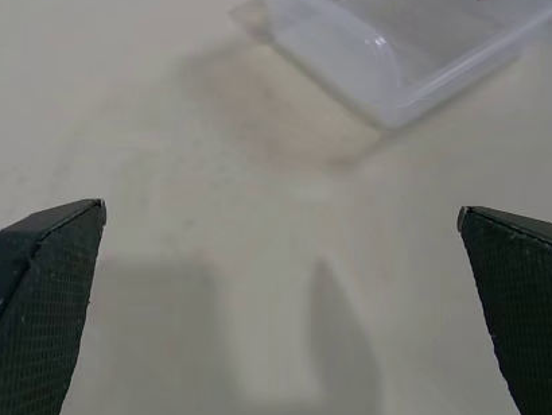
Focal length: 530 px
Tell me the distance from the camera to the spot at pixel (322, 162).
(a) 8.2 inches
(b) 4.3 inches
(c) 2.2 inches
a
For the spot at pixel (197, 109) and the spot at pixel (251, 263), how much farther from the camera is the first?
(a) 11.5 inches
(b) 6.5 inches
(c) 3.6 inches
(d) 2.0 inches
d
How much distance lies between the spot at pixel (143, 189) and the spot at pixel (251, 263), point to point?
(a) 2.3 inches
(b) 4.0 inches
a
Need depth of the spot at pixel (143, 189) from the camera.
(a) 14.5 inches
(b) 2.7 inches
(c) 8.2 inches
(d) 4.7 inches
c
